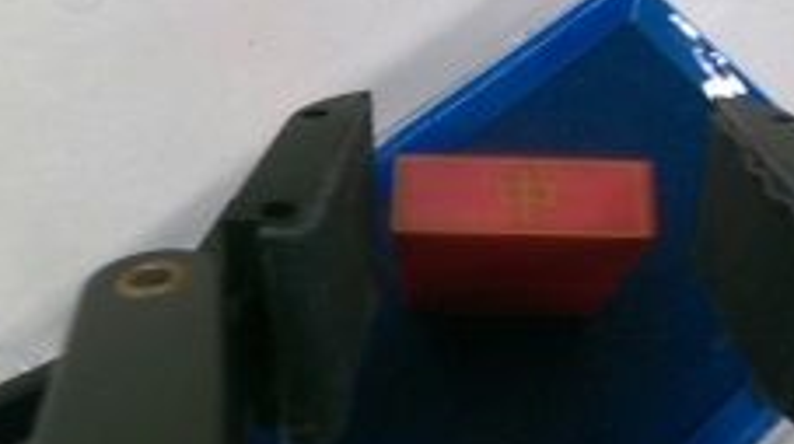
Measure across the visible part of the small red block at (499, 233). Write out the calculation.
Physical size ~ 3.1 cm
Endpoints: (392, 230), (651, 239)
Size in the image = sqrt((651 - 392)**2 + (239 - 230)**2) = 259 px
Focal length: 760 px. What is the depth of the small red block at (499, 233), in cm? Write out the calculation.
Distance from the camera = focal length * physical size / size in the image = 760 * 3.1 / 259 = 9.1 cm
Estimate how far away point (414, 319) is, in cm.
13.1
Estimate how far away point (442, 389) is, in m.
0.13
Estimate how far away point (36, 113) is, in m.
0.16
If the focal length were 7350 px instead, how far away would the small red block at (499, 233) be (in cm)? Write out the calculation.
Distance from the camera = focal length * physical size / size in the image = 7350 * 3.1 / 259 = 88.0 cm
